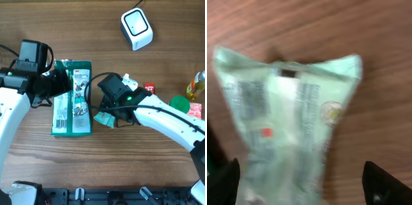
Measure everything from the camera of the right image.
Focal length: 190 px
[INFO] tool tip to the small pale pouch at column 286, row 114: 2.9 cm.
